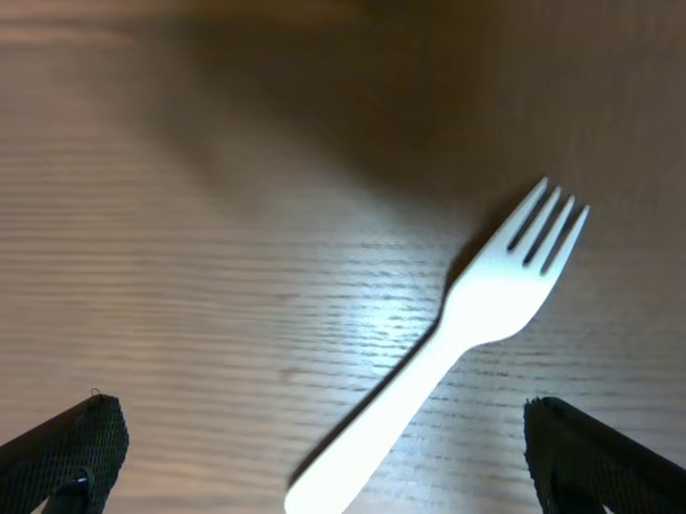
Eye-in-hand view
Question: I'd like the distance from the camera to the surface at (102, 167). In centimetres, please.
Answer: roughly 15.8 cm

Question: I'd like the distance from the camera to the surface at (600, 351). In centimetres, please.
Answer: roughly 15.7 cm

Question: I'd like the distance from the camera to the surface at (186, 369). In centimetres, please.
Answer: roughly 17.9 cm

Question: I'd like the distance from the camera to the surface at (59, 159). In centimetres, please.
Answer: roughly 15.9 cm

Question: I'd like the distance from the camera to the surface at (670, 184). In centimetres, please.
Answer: roughly 14.0 cm

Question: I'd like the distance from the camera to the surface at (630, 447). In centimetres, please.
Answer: roughly 7.2 cm

